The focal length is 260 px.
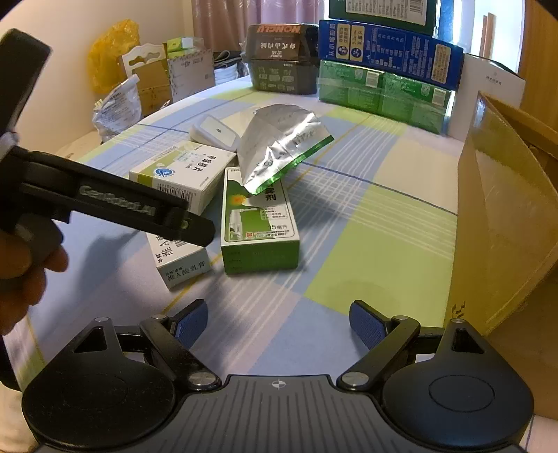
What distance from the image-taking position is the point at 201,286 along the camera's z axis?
0.615ft

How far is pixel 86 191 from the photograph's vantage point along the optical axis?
84 mm

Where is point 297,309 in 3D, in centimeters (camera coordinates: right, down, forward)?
(1.3, 4.6, 17.4)

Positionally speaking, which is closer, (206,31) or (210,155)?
(210,155)

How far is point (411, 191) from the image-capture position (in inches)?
10.62

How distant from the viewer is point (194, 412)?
0.045 meters

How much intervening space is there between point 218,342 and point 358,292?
0.341ft

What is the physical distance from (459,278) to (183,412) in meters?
0.195

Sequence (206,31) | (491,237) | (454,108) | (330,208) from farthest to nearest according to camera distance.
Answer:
(206,31) → (454,108) → (330,208) → (491,237)

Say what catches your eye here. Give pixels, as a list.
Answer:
- open brown cardboard box (505, 216)

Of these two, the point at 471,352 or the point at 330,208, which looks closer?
the point at 471,352

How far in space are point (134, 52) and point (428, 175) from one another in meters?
1.571

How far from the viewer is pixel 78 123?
1170 mm

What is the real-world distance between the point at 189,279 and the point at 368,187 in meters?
0.208

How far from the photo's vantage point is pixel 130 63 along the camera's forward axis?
1.027 metres

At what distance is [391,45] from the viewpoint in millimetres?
336

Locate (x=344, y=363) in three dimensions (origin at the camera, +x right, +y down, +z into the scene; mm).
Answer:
(41, 75, 145)

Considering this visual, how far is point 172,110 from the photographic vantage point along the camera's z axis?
1.605 ft
